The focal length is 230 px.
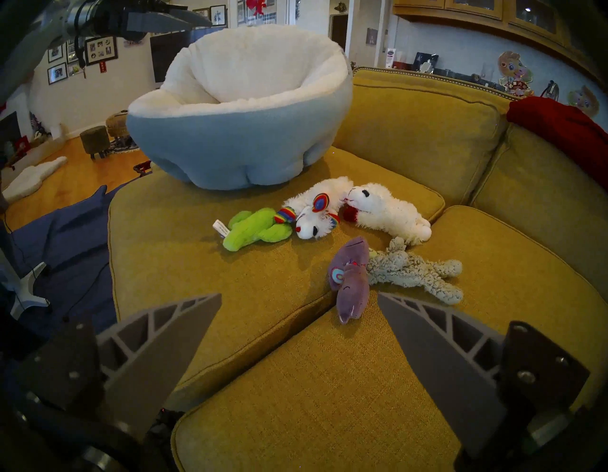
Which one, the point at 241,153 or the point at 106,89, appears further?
the point at 106,89

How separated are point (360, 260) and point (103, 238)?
1674 millimetres

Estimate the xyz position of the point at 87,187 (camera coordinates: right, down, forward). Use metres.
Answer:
(-2.018, -0.440, 1.887)

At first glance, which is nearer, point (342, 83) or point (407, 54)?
point (342, 83)

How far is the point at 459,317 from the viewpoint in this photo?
0.071 metres

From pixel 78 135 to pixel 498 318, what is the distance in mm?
5451

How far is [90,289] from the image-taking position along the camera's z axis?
102.6 centimetres

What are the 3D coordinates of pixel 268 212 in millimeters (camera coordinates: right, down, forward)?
(-51, -35, 375)

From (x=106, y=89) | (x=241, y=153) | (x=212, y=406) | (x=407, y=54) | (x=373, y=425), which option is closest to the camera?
(x=373, y=425)

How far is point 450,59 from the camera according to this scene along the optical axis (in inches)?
58.89

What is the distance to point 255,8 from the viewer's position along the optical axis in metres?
2.636

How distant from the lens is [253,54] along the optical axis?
0.473m

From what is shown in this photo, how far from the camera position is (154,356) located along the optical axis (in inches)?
2.43

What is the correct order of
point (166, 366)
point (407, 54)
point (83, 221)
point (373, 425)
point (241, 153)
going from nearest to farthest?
point (166, 366), point (373, 425), point (241, 153), point (83, 221), point (407, 54)

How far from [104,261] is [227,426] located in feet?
4.729

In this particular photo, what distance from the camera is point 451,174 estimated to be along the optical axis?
555 millimetres

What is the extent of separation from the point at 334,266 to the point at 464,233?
278 millimetres

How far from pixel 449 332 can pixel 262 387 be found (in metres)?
0.219

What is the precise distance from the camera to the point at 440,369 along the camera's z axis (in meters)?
0.066

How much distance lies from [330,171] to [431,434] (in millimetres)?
514

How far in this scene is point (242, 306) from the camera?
29.9 cm

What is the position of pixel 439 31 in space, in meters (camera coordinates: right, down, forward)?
(1.095, -1.582, 1.436)

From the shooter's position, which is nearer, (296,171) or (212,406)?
(212,406)
